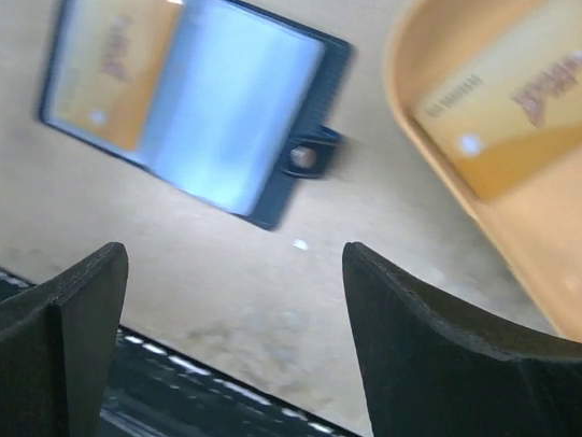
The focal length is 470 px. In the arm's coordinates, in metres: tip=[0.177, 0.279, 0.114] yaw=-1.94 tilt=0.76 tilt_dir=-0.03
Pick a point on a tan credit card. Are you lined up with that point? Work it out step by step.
Tan credit card: pixel (577, 68)
Going straight down, the gripper lands at: (296, 198)
Error right in the picture ≈ 0.119 m
Error up in the picture ≈ 0.062 m
Picture right, in the arm's axes = (cos(yaw), sin(yaw)) = (cos(-1.94), sin(-1.94)) = (-0.361, -0.933)
Picture up, in the arm's axes = (-sin(yaw), cos(yaw)) = (0.933, -0.361)
Move = error right × picture right + error up × picture up = 0.119 × (-0.361, -0.933) + 0.062 × (0.933, -0.361) = (0.015, -0.133) m
New position = tip + move = (0.177, 0.279) + (0.015, -0.133) = (0.192, 0.146) m
Distance to move = √(0.015² + (-0.133)²) = 0.134 m
Lined up (within 0.02 m)? 0.134 ≥ 0.02, so no
